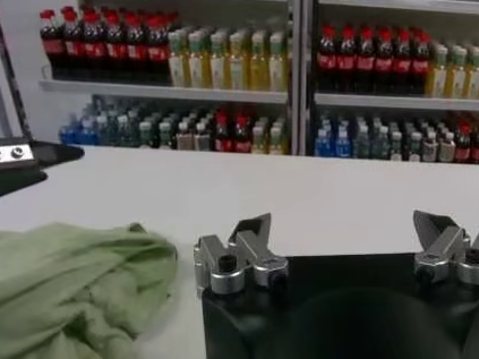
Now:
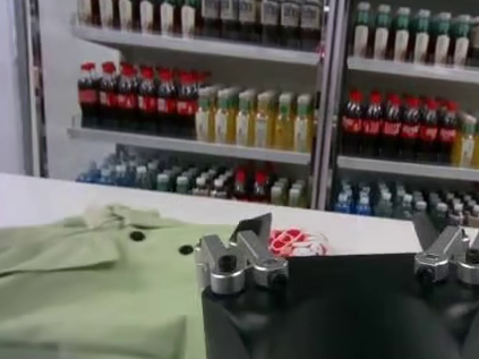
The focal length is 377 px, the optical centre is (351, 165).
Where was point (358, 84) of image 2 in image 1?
[330, 18]
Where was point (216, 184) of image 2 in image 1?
[199, 127]
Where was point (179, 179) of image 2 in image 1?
[161, 125]
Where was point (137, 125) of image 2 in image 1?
[110, 73]
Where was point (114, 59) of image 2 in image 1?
[73, 4]
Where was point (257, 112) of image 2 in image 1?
[231, 54]
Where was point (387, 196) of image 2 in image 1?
[365, 129]
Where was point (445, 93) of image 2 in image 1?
[417, 23]
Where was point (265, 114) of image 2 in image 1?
[239, 56]
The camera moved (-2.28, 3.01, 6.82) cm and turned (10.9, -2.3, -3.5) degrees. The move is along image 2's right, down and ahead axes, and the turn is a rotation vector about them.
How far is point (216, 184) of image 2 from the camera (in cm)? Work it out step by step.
Same point in image 1: (199, 127)
Lens distortion: small
Without the rotation = (199, 127) rotated by (-10.9, 2.3, 3.5) degrees = (217, 190)
Disparity in y = 190 - 184 = 6 px, too small to triangulate
Depth ≈ 141.7 cm
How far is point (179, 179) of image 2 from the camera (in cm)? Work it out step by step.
Same point in image 1: (161, 125)
Lens distortion: small
Without the rotation = (161, 125) rotated by (-10.9, 2.3, 3.5) degrees = (181, 186)
Disparity in y = 186 - 179 = 7 px, too small to triangulate
Depth ≈ 142.3 cm
